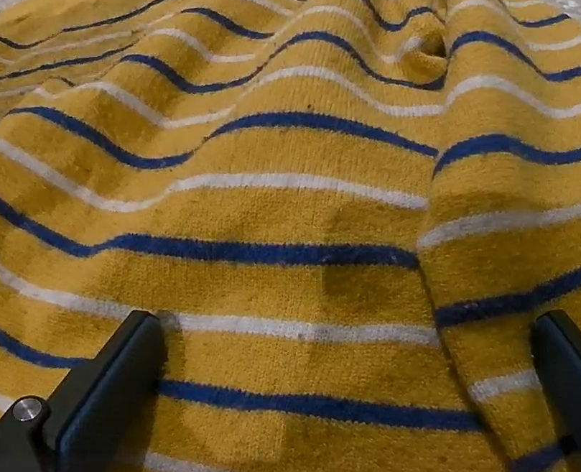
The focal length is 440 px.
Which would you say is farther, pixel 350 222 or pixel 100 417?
pixel 350 222

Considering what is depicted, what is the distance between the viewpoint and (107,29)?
0.789ft

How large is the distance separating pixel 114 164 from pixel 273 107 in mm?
66

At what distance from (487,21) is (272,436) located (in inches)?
5.72

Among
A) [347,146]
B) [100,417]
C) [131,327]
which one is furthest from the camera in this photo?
[347,146]

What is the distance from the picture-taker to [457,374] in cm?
9.2

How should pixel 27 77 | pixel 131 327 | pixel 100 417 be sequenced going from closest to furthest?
pixel 100 417 < pixel 131 327 < pixel 27 77

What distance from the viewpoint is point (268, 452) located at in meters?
0.090

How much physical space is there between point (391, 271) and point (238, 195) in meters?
0.047

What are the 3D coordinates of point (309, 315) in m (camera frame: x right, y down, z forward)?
(0.004, 0.019, 0.106)

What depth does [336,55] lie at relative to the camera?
0.142 m

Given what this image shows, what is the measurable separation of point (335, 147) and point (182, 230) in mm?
50

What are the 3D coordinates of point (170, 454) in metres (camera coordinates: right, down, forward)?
(-0.029, 0.052, 0.093)

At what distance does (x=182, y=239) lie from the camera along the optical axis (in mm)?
121

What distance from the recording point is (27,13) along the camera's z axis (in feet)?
0.933

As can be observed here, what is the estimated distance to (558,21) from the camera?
0.167 meters

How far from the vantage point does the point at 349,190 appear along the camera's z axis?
11.9cm

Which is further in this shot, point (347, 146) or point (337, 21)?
point (337, 21)

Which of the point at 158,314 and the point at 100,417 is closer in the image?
the point at 100,417

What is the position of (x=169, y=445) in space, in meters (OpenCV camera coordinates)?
(-0.030, 0.050, 0.095)

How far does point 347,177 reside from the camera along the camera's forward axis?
0.397ft

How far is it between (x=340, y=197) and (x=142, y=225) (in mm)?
60

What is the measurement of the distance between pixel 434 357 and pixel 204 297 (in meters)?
0.059
